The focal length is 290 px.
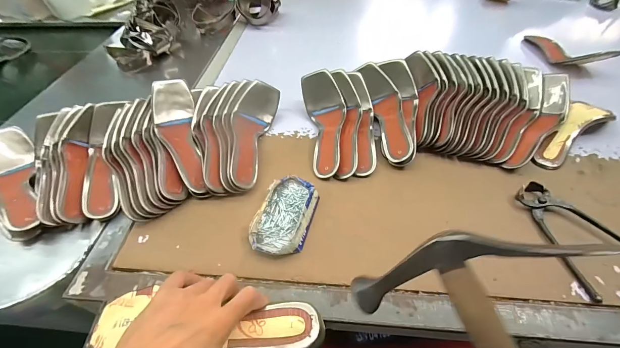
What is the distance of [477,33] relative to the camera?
105.7 centimetres

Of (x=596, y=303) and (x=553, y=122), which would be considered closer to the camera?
(x=596, y=303)

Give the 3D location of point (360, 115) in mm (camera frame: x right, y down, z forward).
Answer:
(96, -112, 549)

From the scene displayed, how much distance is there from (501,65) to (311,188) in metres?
0.465

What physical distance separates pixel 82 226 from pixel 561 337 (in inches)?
26.23

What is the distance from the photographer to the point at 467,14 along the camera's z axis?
1.034 metres

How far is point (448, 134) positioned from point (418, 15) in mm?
801

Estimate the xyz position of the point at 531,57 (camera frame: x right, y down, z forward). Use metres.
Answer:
(0.587, -0.308, 0.759)

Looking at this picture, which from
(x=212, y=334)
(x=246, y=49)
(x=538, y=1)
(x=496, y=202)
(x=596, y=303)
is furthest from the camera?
(x=538, y=1)

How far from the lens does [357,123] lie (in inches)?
21.08

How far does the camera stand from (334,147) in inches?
19.69

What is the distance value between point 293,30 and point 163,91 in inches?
23.94

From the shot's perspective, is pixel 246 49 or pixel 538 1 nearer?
pixel 246 49

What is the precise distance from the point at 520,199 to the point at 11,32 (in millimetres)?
1704

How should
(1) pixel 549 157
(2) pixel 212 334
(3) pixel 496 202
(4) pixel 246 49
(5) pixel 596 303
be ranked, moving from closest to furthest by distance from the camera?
(2) pixel 212 334 → (5) pixel 596 303 → (3) pixel 496 202 → (1) pixel 549 157 → (4) pixel 246 49

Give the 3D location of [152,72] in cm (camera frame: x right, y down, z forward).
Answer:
(-43.4, -27.9, 79.2)

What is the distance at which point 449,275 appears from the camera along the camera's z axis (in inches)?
7.82

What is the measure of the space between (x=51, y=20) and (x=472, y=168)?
4.802 ft

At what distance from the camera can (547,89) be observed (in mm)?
550

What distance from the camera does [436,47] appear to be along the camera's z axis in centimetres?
109.6

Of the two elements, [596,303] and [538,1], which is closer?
[596,303]

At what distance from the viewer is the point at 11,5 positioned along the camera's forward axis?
1.028 m

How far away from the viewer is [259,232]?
42.1cm
